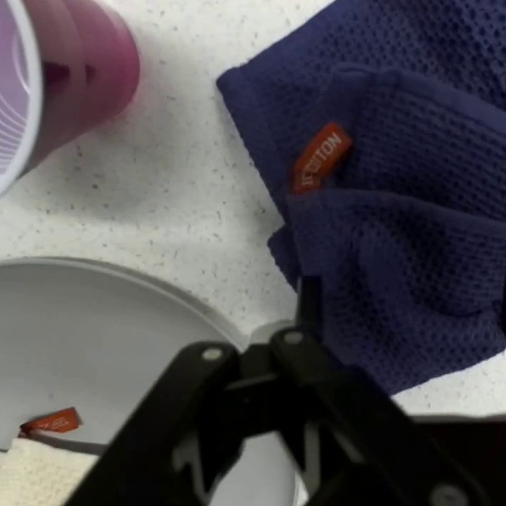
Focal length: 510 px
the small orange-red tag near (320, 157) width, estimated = 15 mm
